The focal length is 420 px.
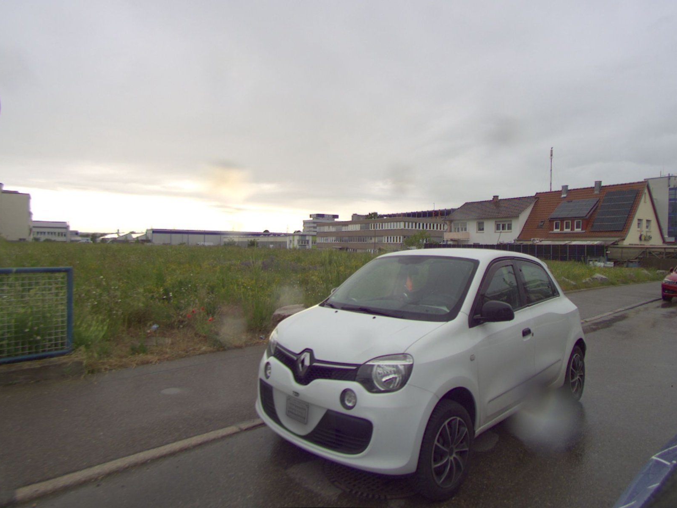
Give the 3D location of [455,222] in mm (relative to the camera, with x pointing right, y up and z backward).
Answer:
(16822, 4334, -60895)

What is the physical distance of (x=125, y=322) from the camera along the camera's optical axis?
22.2 ft

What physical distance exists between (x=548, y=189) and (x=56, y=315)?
57213mm

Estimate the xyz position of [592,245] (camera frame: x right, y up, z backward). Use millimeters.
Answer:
(24658, 788, -41534)

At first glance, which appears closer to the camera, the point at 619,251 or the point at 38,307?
the point at 38,307

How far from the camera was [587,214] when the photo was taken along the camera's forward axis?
150 feet

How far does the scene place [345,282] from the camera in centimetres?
407

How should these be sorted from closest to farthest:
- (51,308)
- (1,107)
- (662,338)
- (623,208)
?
(1,107) < (51,308) < (662,338) < (623,208)

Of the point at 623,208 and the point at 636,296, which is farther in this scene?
the point at 623,208

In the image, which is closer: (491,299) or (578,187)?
(491,299)

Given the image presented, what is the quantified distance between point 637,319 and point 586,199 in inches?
1727

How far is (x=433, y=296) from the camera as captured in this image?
4584mm

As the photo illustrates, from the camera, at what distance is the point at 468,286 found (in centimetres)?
326

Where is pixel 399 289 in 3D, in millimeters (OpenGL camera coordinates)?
(660, -372, -4622)

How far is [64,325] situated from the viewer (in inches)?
199

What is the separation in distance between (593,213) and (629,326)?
43.1 m

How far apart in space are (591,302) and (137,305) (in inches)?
487

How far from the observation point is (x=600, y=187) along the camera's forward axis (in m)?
47.7

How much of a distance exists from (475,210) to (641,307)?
48730 mm

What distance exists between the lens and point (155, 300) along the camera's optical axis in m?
8.48

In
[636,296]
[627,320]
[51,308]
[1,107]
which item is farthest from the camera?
[636,296]

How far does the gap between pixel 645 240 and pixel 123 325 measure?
51010 mm

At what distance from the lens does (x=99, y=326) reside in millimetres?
6096
